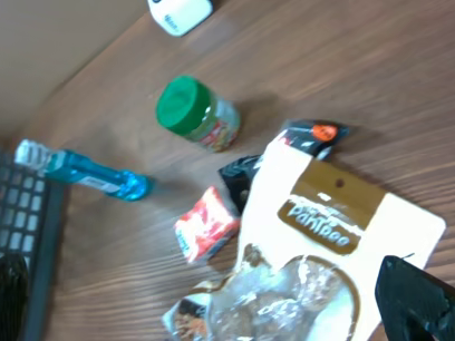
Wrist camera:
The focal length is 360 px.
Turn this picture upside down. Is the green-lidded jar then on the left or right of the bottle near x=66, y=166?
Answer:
left
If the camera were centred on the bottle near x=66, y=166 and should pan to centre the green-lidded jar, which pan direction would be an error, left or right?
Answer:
left
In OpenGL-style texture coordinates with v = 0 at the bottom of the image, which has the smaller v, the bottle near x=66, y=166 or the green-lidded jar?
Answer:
the bottle
